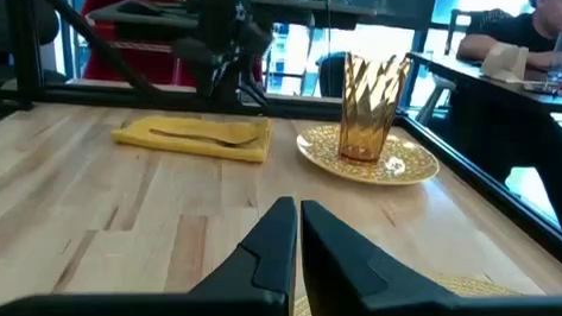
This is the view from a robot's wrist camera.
The spot at (425, 82) sits deeper in the scene than the spot at (24, 32), by 1214 mm.
From the spot at (396, 193) to the spot at (79, 254) it is 385 mm.
From the camera's viewpoint, the farther of the spot at (359, 227) and the spot at (212, 119) is the spot at (212, 119).
Of the two, the spot at (70, 125) and the spot at (396, 193), the one nearest the camera is the spot at (396, 193).
